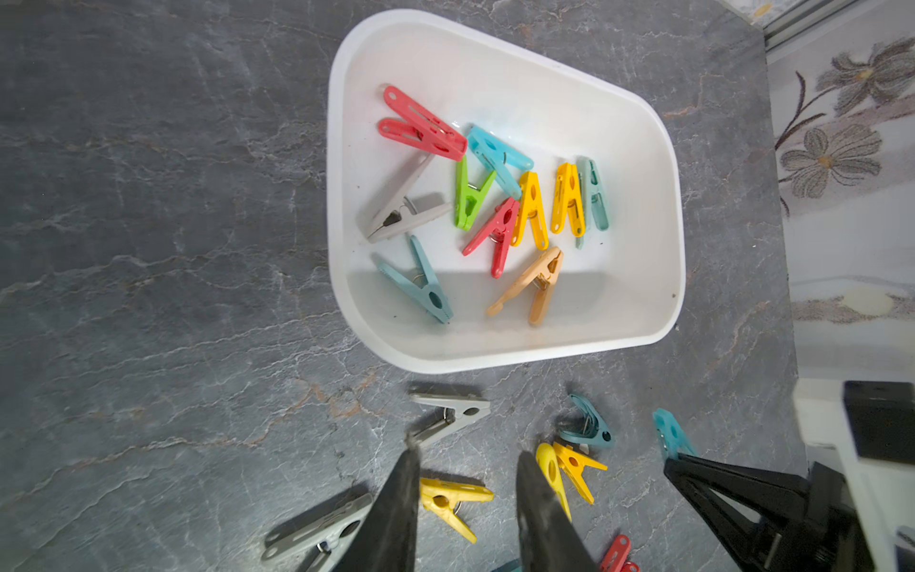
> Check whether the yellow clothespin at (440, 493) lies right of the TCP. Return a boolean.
False
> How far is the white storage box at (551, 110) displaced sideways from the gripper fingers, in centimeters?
Right: 6.1cm.
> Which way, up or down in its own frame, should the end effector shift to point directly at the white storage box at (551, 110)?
Up.
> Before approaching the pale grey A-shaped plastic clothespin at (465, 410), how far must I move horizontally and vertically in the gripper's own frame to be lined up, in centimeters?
Right: 0.1cm / down: 7.5cm.
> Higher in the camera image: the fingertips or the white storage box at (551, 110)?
The white storage box at (551, 110).
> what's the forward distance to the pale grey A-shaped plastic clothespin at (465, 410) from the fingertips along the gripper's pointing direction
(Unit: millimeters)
88mm.
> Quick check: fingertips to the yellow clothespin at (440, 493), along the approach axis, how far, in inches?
2.3in.
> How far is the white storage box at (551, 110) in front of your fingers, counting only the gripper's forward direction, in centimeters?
18.9cm.
